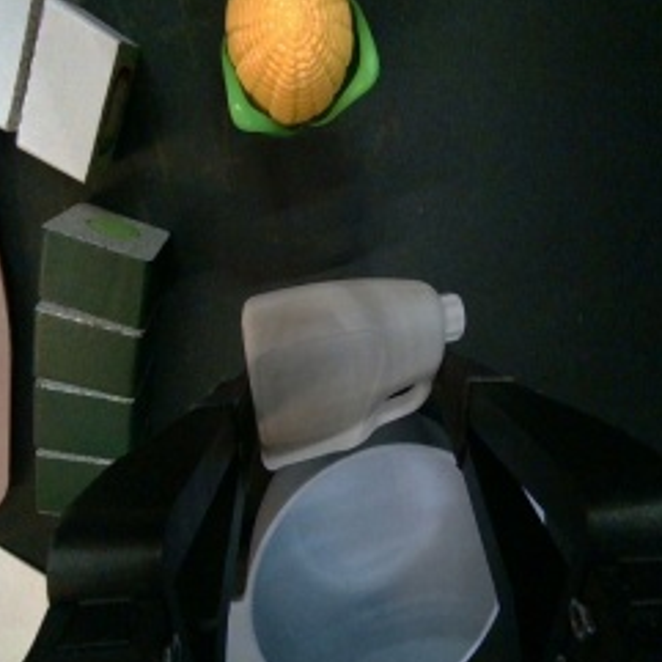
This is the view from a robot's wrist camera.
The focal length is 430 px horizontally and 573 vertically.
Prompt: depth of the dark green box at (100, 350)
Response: approx. 6.2 inches

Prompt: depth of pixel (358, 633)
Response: approx. 9.0 inches

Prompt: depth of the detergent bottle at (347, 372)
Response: approx. 4.8 inches

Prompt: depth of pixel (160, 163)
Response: approx. 7.0 inches

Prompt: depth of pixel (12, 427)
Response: approx. 7.8 inches

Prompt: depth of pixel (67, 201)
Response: approx. 6.9 inches

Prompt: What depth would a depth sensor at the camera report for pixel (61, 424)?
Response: approx. 6.5 inches

